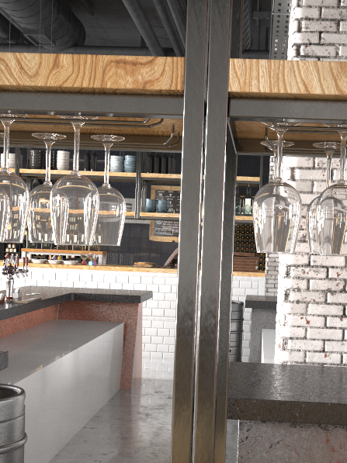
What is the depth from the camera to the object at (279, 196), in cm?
140.3
